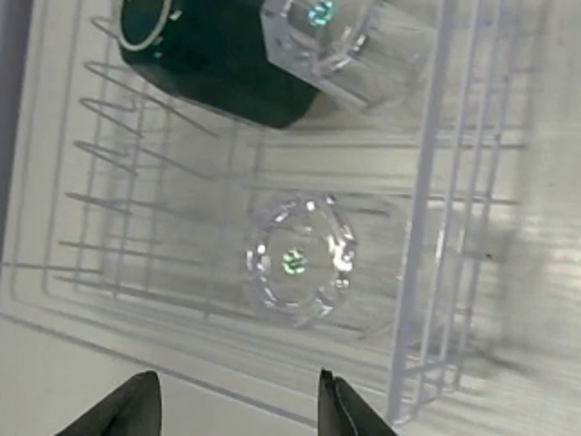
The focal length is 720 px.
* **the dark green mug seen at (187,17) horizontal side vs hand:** Left
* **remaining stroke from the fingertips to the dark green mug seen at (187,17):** 262 millimeters
